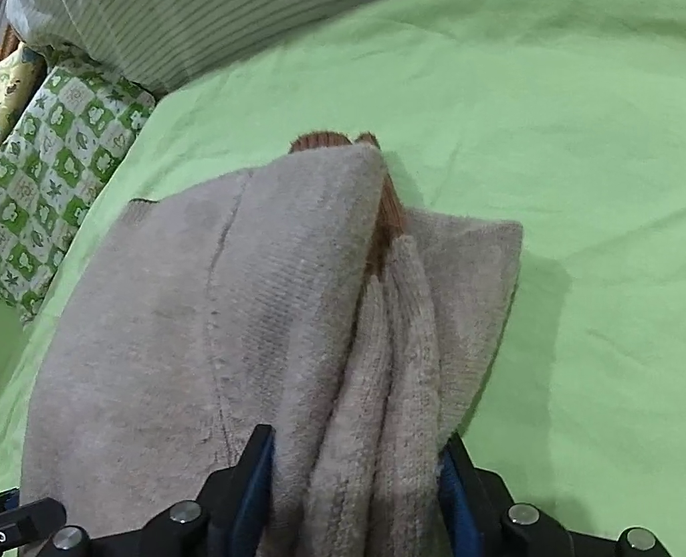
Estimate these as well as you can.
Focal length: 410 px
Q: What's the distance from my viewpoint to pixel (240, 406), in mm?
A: 118 millimetres.
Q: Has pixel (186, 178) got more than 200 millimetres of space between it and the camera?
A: Yes.
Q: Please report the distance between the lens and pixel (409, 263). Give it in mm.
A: 130 millimetres.
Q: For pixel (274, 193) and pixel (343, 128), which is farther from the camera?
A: Pixel (343, 128).
